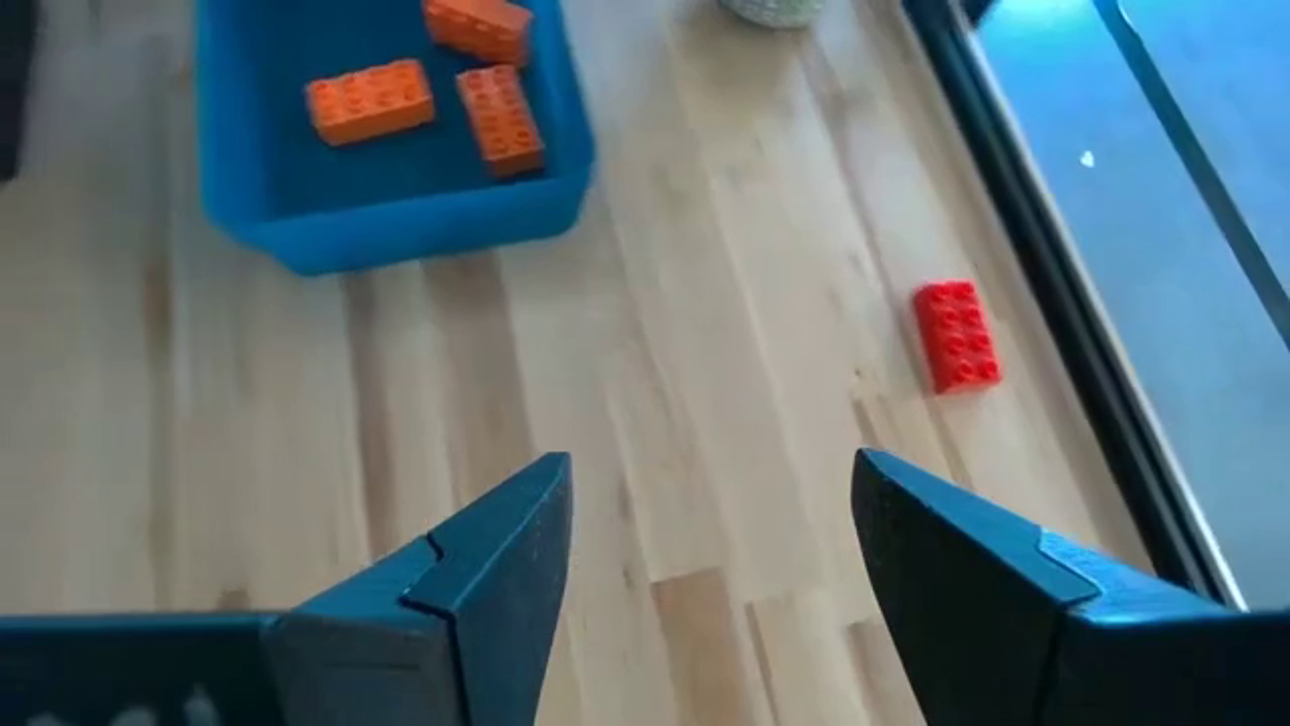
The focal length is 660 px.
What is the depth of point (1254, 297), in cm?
151.5
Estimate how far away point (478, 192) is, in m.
0.320
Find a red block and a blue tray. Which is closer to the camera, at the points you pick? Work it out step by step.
Red block: pixel (956, 339), depth ~ 37.6 cm
Blue tray: pixel (329, 220), depth ~ 31.1 cm
Compare the depths: 31.1 < 37.6
Closer to the camera: blue tray
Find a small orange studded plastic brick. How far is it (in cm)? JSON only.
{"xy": [494, 37], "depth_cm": 39.8}
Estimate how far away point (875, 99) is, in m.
0.453
